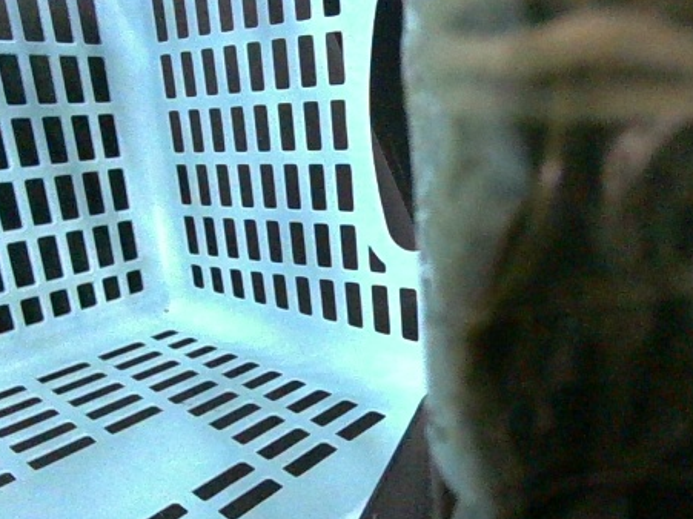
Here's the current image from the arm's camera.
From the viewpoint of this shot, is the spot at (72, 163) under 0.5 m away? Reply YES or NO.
YES
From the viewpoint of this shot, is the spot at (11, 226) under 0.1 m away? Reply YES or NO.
NO
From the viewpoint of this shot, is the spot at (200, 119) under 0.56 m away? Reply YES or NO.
YES
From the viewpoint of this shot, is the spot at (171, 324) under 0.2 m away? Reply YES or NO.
NO
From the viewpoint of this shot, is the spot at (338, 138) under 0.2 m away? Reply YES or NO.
NO
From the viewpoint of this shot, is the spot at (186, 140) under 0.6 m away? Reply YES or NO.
YES
